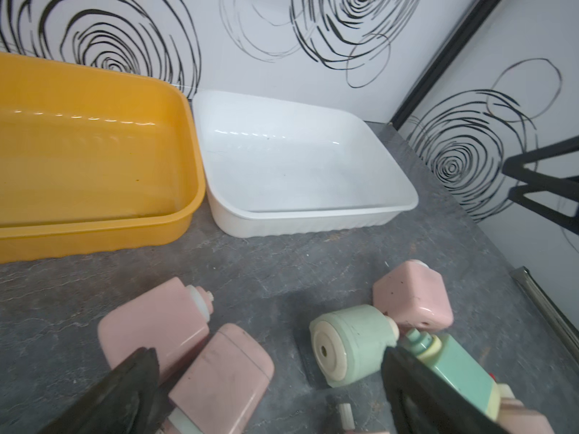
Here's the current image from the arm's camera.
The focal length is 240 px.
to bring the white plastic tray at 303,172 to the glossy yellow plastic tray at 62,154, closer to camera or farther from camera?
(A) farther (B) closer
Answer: (B) closer
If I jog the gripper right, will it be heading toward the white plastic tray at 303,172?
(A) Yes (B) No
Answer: (A) Yes
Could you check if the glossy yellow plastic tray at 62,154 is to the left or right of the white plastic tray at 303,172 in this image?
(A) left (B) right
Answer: (A) left
